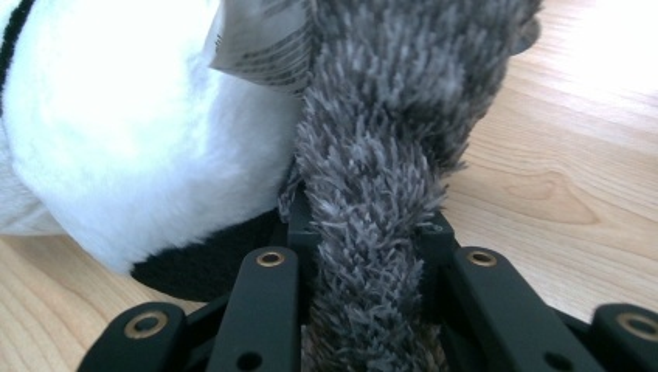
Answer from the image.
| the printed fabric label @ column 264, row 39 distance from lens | 7.3 centimetres |
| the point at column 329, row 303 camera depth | 7.5 centimetres |
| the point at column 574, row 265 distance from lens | 13.8 centimetres |
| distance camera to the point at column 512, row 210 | 15.4 centimetres |
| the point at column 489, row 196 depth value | 16.0 centimetres |
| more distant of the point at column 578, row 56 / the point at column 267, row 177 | the point at column 578, row 56 |
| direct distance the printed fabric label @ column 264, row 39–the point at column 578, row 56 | 19.4 centimetres |
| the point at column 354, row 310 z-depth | 7.2 centimetres |
